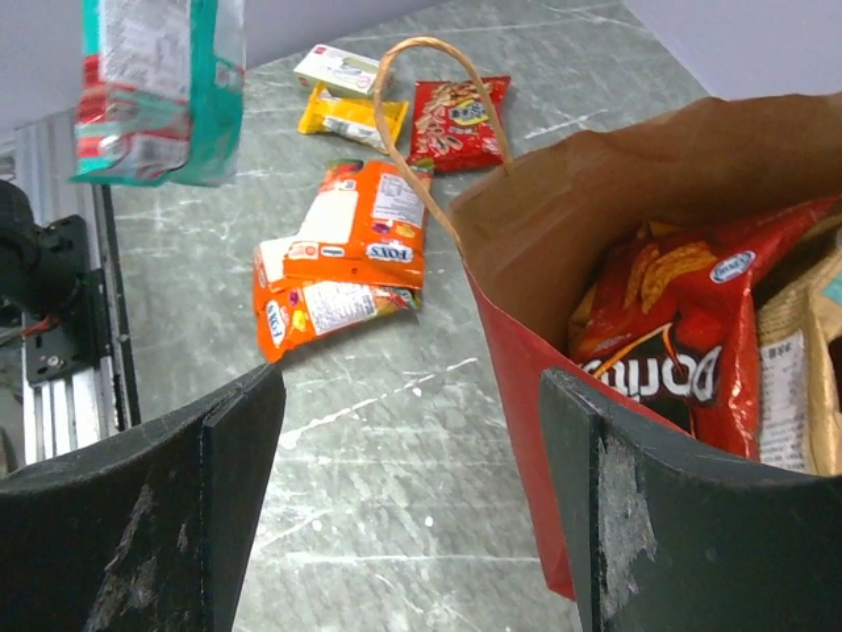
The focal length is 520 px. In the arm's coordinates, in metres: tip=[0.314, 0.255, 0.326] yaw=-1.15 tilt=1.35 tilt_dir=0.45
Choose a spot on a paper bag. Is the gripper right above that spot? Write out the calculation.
Paper bag: at (533, 227)
Spot straight below the gripper: (462, 501)
Gap right in the image: about 0.057 m
Gap up in the image: about 0.153 m
Image right, in the arm's axes = (cos(yaw), sin(yaw)) = (cos(-1.15), sin(-1.15)) = (0.408, -0.913)
Image up, in the arm's axes = (-sin(yaw), cos(yaw)) = (0.913, 0.408)
Move = gap right * image right + gap up * image up = 0.057 * (0.408, -0.913) + 0.153 * (0.913, 0.408) = (0.163, 0.010) m
Target = tip + move = (0.314, 0.255) + (0.163, 0.010) = (0.477, 0.265) m
Length of the move = sqrt(0.163^2 + 0.010^2) = 0.163 m
Lined up (within 0.02 m)? 0.163 >= 0.02, so no
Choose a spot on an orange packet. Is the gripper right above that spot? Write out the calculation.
Orange packet: at (361, 236)
Spot straight below the gripper: (462, 501)
Gap right in the image: about -0.090 m
Gap up in the image: about 0.233 m
Image right, in the arm's axes = (cos(yaw), sin(yaw)) = (cos(-1.15), sin(-1.15)) = (0.408, -0.913)
Image up, in the arm's axes = (-sin(yaw), cos(yaw)) = (0.913, 0.408)
Move = gap right * image right + gap up * image up = -0.090 * (0.408, -0.913) + 0.233 * (0.913, 0.408) = (0.176, 0.177) m
Target = tip + move = (0.314, 0.255) + (0.176, 0.177) = (0.490, 0.432) m
Length of the move = sqrt(0.176^2 + 0.177^2) = 0.250 m
Lined up (within 0.02 m)? 0.250 >= 0.02, so no
